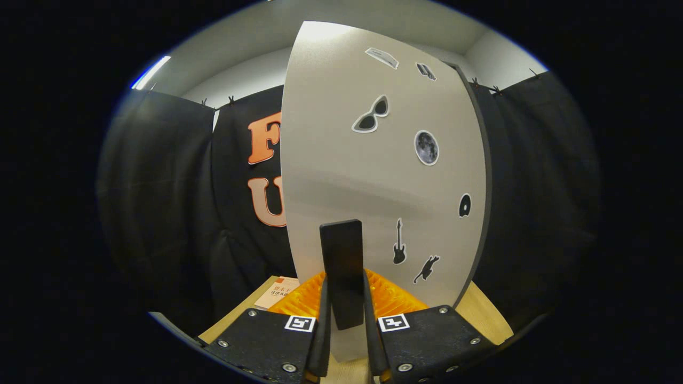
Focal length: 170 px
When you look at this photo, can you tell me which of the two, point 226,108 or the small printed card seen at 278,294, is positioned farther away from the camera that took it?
point 226,108
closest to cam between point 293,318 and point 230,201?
point 293,318
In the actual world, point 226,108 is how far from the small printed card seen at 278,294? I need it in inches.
49.5 inches
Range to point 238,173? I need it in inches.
32.8 inches
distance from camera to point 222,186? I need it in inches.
32.9 inches
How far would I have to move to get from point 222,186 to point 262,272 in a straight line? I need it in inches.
24.8 inches
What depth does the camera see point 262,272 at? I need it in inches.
34.8 inches
